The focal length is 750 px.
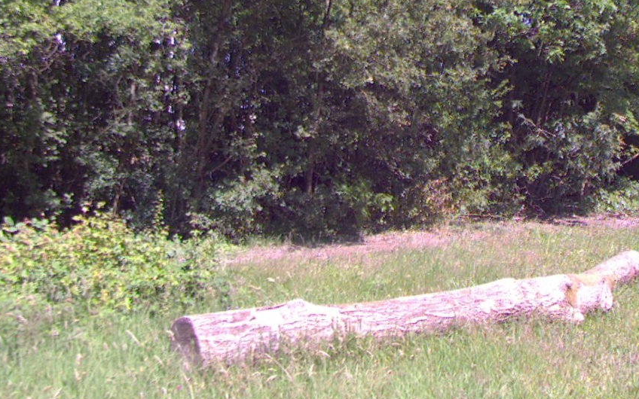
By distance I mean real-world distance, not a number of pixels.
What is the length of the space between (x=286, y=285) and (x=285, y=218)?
5.95 m

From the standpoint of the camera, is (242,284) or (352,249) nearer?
(242,284)

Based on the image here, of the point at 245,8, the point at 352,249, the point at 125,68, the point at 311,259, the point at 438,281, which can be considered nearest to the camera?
the point at 438,281

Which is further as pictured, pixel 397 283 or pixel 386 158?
pixel 386 158

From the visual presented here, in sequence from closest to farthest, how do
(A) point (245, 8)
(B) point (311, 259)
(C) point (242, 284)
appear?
(C) point (242, 284) < (B) point (311, 259) < (A) point (245, 8)

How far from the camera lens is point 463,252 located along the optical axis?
9464 mm

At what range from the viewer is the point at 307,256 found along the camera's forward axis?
378 inches

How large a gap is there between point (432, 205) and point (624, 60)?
25.0 ft

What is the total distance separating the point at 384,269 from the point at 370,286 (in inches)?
11.1

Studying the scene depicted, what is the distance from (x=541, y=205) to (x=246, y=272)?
12.3 meters

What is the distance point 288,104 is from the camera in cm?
1286

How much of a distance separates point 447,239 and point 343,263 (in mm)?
3146

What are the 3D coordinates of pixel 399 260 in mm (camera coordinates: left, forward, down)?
(-949, 8794, 694)

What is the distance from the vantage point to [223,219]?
442 inches

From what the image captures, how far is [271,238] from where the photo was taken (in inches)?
457

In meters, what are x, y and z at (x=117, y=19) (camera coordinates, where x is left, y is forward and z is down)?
(2.42, 9.06, -2.09)

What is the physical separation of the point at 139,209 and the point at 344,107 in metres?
3.61

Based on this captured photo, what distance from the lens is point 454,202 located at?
14.7 m

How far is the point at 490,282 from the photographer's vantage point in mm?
7304

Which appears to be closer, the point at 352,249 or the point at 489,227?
the point at 352,249

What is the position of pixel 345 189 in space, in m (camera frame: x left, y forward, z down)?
(-0.43, 11.94, -0.16)

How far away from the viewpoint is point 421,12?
36.1ft

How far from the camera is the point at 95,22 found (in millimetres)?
9186
